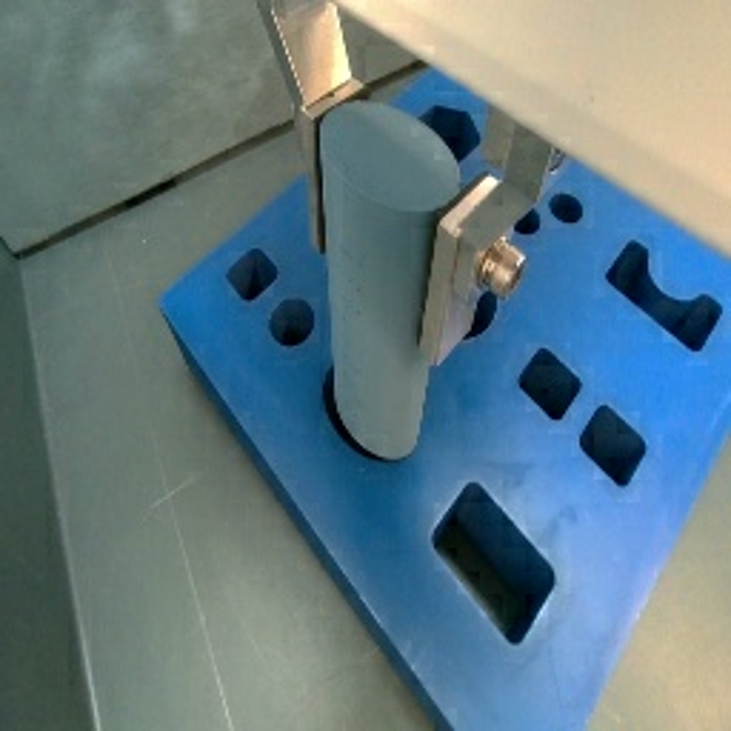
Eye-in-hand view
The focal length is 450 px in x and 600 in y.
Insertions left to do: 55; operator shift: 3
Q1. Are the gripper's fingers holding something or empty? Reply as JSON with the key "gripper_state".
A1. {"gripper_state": "holding something"}

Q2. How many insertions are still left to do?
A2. 55 insertions

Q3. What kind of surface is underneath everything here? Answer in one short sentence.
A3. It is a smooth, greyish surface with some scratches on it.

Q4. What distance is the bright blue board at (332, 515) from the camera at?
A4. 184 mm

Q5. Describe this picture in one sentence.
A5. A metal gripper holds a grey-blue cylinder at a hole in a blue board that has cut-outs of various shapes.

